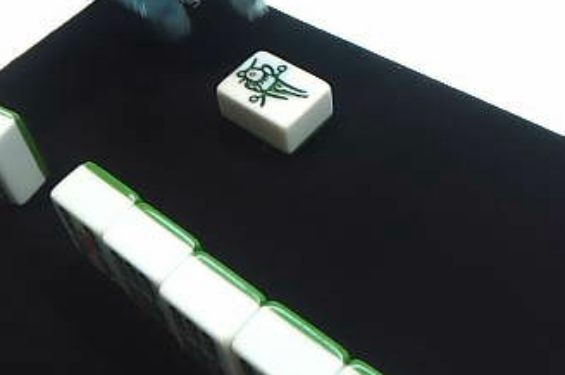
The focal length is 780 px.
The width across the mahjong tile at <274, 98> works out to 1.9 in.
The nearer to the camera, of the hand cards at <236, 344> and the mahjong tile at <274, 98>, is the hand cards.
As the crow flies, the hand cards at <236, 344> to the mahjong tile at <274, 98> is 5.1 in.
